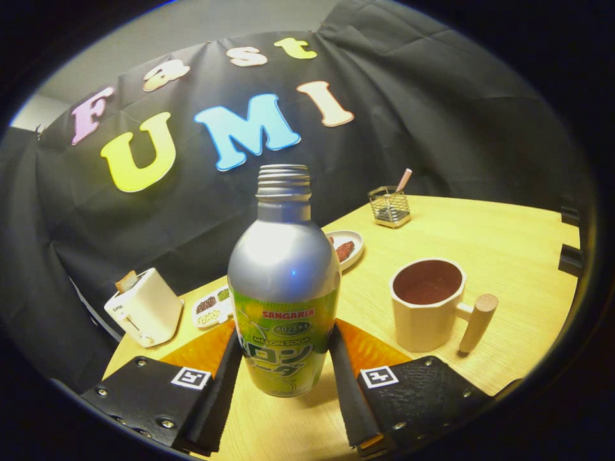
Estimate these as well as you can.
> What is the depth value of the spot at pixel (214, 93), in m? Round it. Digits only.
0.61
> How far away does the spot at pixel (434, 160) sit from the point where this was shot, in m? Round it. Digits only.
0.82
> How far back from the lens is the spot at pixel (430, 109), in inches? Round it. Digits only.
28
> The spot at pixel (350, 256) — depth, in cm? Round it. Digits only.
47
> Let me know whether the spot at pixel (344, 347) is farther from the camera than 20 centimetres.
no
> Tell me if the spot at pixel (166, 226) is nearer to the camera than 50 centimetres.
no
